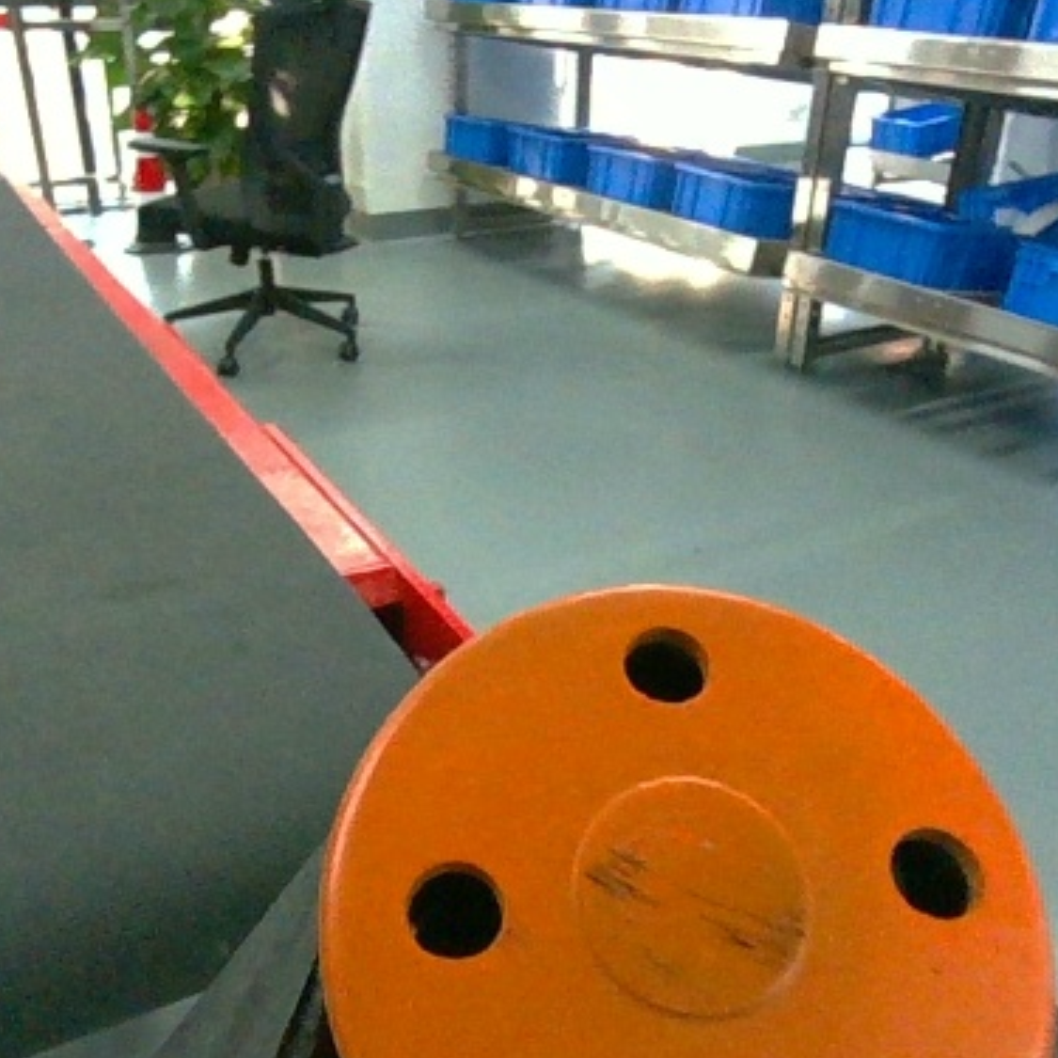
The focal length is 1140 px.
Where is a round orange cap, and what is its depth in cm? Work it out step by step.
Pixel: (684, 901)
Edges: (323, 926), (1045, 926)
Size in the image = 1045 - 323 = 722 px
Actual size ≈ 4.4 cm
Distance = focal length * actual size / size in the image = 1140 * 4.4 / 722 = 6.9 cm
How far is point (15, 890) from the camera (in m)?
0.41
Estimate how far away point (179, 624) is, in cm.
55.2
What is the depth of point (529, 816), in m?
0.07
